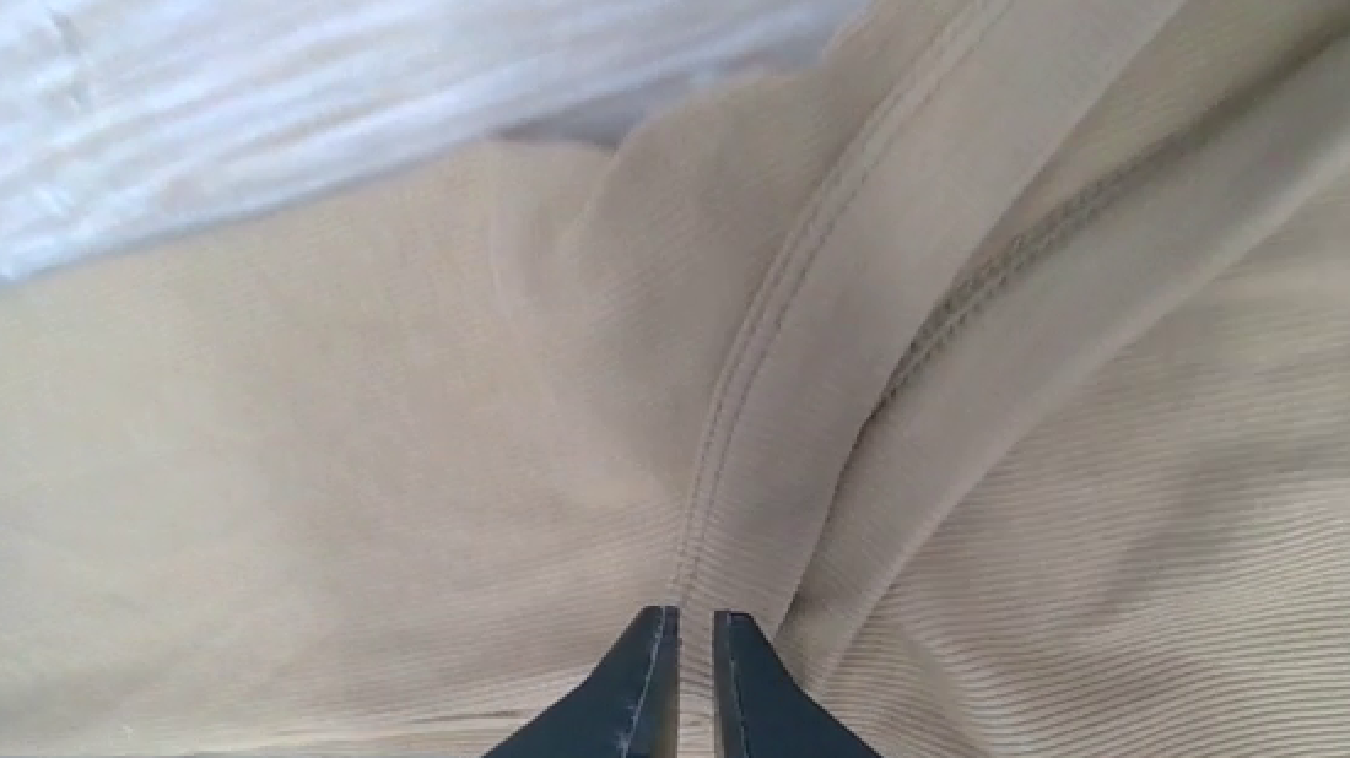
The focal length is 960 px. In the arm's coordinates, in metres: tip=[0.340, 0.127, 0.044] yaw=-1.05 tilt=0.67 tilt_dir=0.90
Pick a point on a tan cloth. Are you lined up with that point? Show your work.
Tan cloth: pixel (1024, 349)
Where the gripper would land, going straight down: (719, 601)
Gap right in the picture ≈ 0.046 m
Gap up in the picture ≈ 0.044 m
Picture right, in the arm's axes = (cos(yaw), sin(yaw)) = (cos(-1.05), sin(-1.05)) = (0.498, -0.867)
Picture up, in the arm's axes = (-sin(yaw), cos(yaw)) = (0.867, 0.498)
Move = gap right × picture right + gap up × picture up = 0.046 × (0.498, -0.867) + 0.044 × (0.867, 0.498) = (0.061, -0.018) m
New position = tip + move = (0.340, 0.127) + (0.061, -0.018) = (0.401, 0.109) m
Length of the move = √(0.061² + (-0.018)²) = 0.064 m
Lined up (within 0.02 m)? 0.064 ≥ 0.02, so no
